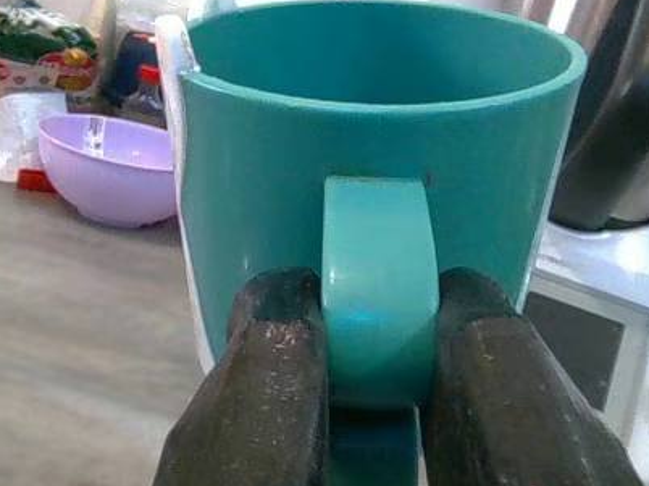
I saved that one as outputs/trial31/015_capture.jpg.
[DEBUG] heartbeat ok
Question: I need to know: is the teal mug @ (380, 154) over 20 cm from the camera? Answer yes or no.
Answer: no

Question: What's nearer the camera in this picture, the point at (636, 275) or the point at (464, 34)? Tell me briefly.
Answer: The point at (464, 34) is nearer the lens.

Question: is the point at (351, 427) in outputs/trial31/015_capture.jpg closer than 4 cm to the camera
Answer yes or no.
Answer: no

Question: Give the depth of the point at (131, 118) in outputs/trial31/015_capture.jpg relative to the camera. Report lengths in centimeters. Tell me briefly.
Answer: It's roughly 59.9 cm from the lens.

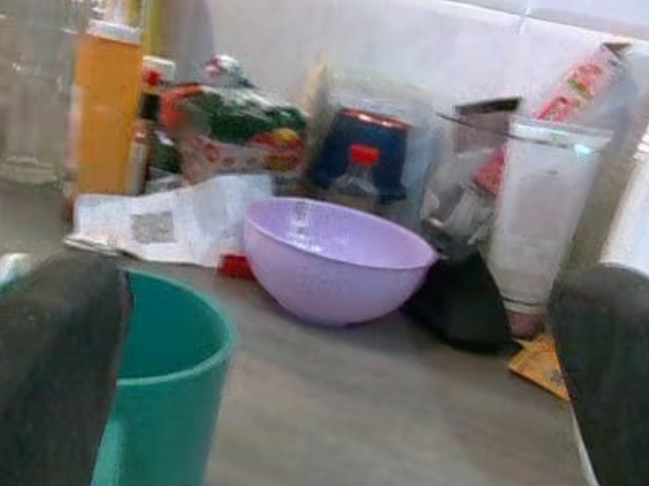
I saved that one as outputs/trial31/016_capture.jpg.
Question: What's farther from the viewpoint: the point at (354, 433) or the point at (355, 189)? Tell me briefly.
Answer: the point at (355, 189)

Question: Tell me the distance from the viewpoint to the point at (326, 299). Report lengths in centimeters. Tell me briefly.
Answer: Roughly 43.8 cm.

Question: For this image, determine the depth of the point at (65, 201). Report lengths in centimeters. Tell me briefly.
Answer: Its depth is about 53.9 cm.

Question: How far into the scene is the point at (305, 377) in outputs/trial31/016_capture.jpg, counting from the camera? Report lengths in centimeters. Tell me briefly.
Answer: Roughly 39.1 cm.

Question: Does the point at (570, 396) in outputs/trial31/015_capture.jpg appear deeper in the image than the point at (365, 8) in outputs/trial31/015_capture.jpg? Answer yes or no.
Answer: no

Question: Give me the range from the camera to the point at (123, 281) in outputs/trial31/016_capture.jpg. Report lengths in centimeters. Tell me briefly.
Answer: I'd estimate 9.3 cm.

